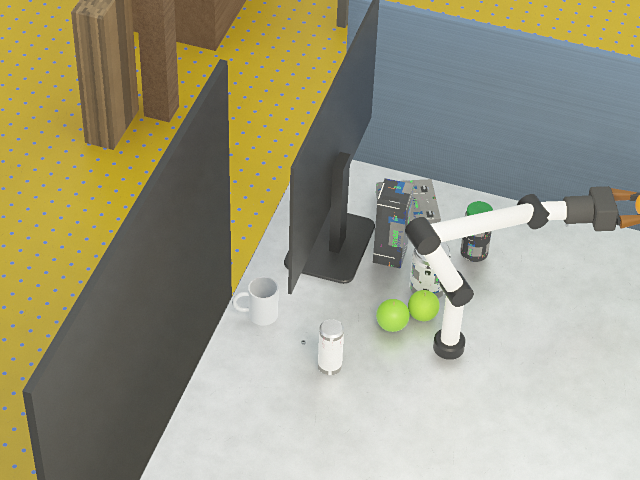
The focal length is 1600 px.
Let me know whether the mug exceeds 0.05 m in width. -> yes
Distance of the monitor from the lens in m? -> Estimated at 3.57 m.
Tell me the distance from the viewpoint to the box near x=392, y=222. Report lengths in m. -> 3.63 m, roughly.
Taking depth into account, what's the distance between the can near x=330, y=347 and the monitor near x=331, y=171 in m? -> 0.41 m
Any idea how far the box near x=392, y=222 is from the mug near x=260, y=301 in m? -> ~0.36 m
